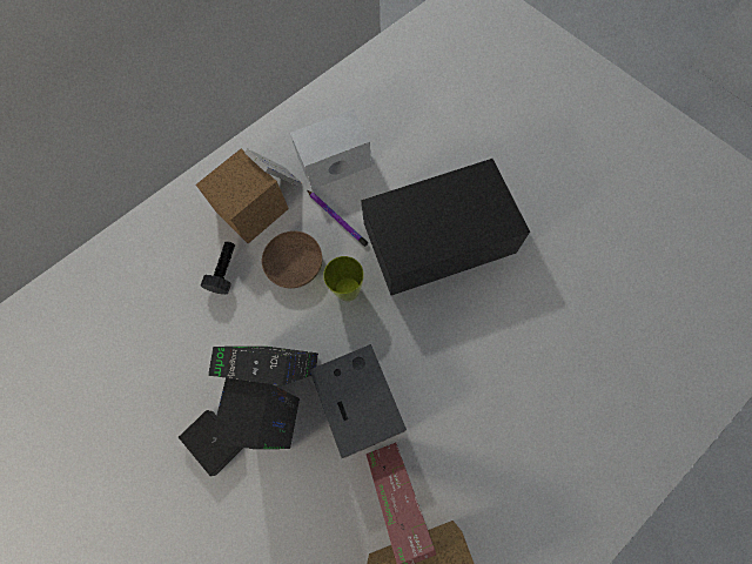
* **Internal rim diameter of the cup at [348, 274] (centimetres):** 4.9 centimeters
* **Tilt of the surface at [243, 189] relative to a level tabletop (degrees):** 0°
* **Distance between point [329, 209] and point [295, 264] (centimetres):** 9.8 centimeters
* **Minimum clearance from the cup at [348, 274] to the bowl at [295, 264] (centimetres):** 2.4 centimeters
